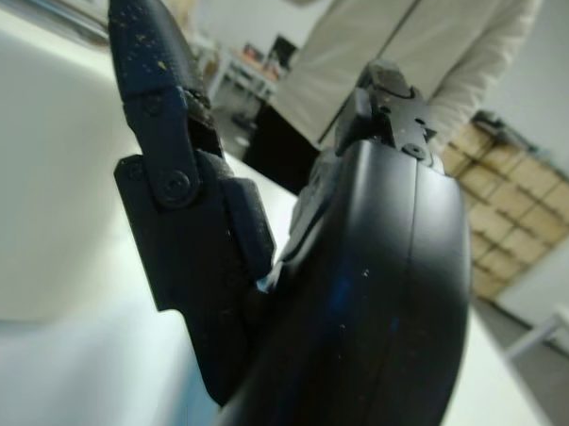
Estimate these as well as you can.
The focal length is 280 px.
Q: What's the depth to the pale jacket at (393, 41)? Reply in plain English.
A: The estimated depth of the pale jacket at (393, 41) from the camera is 55.2 centimeters.
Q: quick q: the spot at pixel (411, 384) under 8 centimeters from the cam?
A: Yes.
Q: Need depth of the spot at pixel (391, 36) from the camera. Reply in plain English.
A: From the viewpoint of this photo, the spot at pixel (391, 36) is 54.9 centimeters away.
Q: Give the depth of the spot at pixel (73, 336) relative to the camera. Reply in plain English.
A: The spot at pixel (73, 336) appears at a camera distance of 17.0 centimeters.
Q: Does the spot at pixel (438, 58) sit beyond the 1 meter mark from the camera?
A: No.
